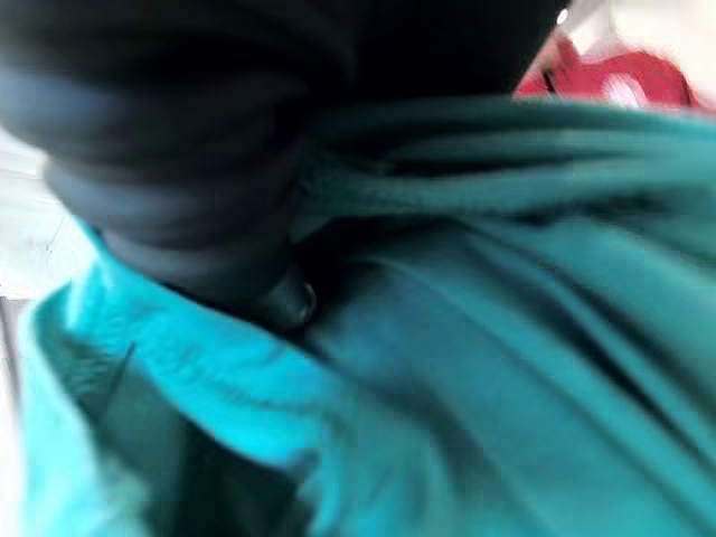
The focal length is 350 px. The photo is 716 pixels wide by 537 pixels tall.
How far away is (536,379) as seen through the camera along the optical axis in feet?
0.301

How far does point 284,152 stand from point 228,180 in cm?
1.4

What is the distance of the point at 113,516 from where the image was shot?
92 mm

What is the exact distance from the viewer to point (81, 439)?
0.087 metres

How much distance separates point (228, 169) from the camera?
0.075 m

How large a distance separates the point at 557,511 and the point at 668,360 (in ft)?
0.155

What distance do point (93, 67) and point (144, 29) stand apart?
10 millimetres

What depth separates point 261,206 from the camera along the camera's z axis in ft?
0.275

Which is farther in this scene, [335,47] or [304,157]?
[304,157]

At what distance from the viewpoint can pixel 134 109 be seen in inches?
2.37

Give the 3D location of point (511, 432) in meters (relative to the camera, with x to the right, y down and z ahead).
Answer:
(0.042, 0.037, 0.088)

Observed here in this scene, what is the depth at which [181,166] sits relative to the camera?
0.231 ft

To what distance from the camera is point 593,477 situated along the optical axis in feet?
0.267

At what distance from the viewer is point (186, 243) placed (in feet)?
0.275

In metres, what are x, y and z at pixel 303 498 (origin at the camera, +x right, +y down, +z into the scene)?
(-0.009, 0.053, 0.088)

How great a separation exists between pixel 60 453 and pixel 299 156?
94 mm

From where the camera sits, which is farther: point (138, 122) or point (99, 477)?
point (99, 477)

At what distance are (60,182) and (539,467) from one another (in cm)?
12.5

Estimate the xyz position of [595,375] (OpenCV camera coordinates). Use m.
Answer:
(0.063, 0.022, 0.087)
